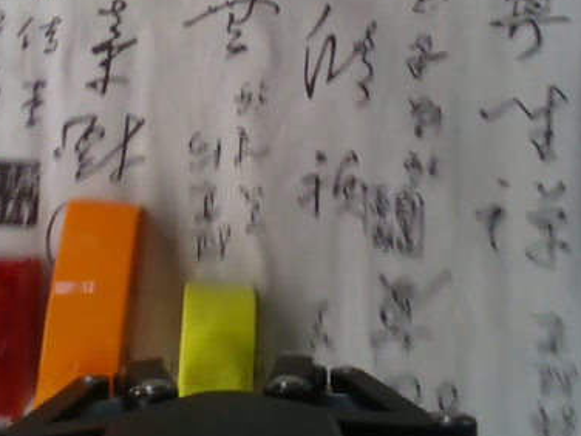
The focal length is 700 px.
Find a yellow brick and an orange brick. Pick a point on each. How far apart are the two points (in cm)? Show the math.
Yellow brick: pixel (218, 339), depth ≈ 28.2 cm
Orange brick: pixel (90, 297), depth ≈ 29.0 cm
Offset across the image ≈ 5.6 cm
Depth offset = 29.0 - 28.2 = 0.8 cm
Distance = sqrt(offset across the image^2 + depth offset^2) = sqrt(5.6^2 + 0.8^2) = 5.7 cm
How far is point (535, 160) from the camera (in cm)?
33.8
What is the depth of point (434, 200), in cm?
33.5
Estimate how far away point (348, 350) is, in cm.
32.9
